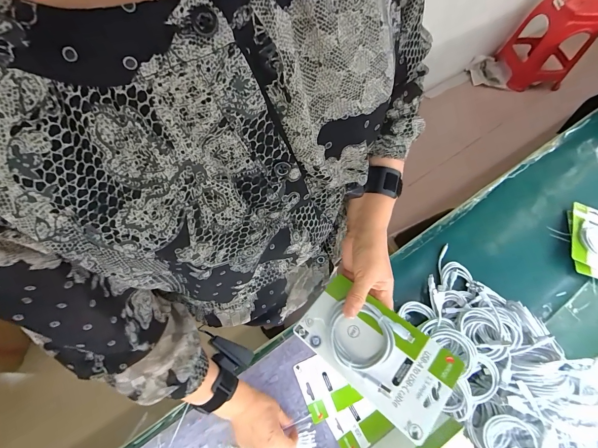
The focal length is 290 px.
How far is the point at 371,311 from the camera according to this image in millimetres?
356

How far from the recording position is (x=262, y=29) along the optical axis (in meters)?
0.153

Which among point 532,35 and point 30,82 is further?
point 532,35

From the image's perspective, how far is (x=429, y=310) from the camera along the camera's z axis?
1.864 feet

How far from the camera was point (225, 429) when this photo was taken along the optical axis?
0.492 metres

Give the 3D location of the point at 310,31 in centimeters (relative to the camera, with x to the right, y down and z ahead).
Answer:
(0.7, -11.1, 16.7)

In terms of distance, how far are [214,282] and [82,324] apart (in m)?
0.114

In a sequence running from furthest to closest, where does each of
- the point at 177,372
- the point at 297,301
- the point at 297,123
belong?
the point at 297,301 > the point at 177,372 > the point at 297,123

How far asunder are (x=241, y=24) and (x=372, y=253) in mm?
277

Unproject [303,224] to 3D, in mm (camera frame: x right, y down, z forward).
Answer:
(5, 1, 297)

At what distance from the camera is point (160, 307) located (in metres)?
0.349

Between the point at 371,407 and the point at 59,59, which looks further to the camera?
the point at 371,407

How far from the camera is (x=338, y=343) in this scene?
348mm

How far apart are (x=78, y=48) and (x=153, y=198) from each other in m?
0.076

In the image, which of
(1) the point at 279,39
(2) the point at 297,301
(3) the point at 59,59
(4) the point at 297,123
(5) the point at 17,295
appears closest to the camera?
(3) the point at 59,59

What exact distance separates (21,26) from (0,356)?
154.3cm

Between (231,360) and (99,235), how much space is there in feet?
1.059

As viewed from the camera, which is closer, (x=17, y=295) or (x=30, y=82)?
(x=30, y=82)

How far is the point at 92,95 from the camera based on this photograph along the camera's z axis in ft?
0.458

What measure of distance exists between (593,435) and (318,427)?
42.1 centimetres

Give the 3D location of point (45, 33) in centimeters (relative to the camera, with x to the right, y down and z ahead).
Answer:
(-10.6, -8.0, 12.3)

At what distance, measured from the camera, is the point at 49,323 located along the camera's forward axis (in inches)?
9.51

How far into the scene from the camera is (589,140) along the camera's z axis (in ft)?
2.769
